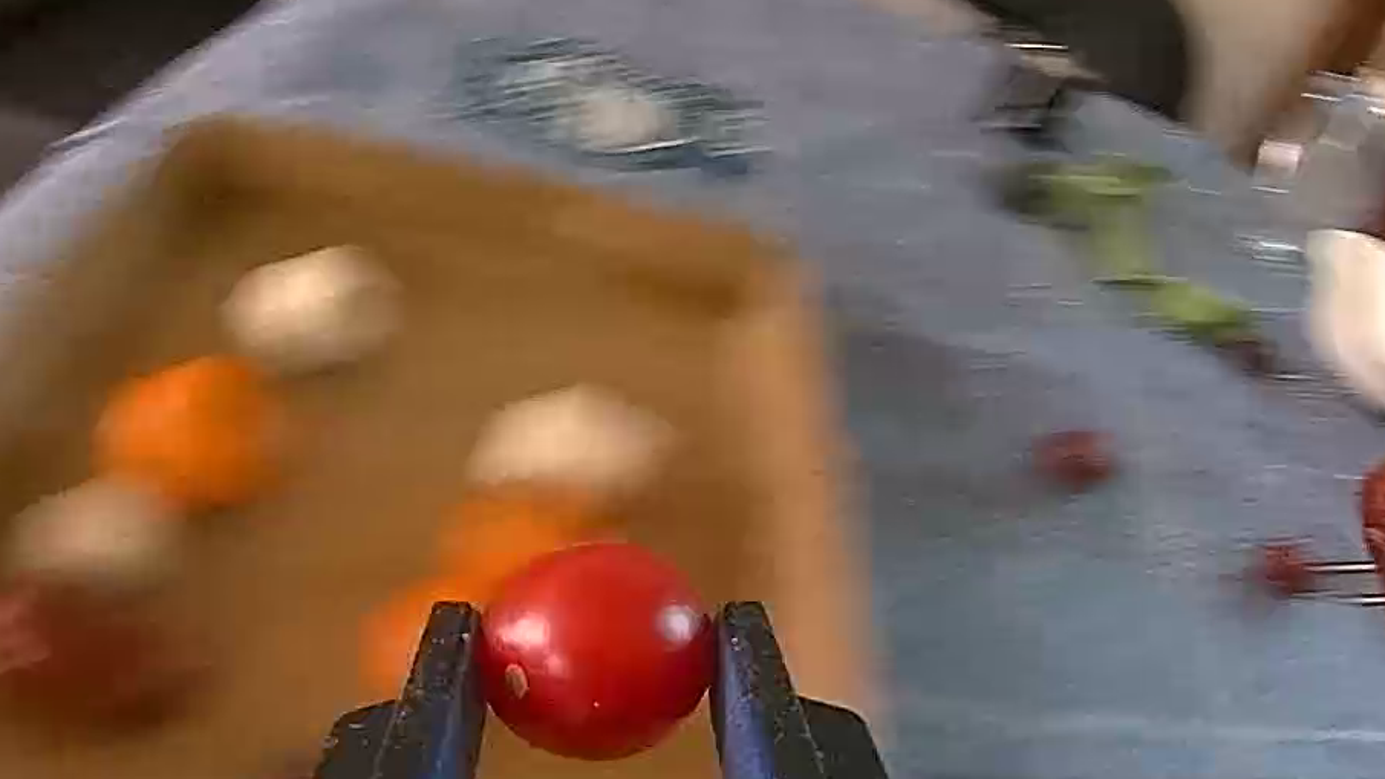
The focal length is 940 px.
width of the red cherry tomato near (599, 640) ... 2.8 centimetres
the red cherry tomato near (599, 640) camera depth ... 10.5 centimetres
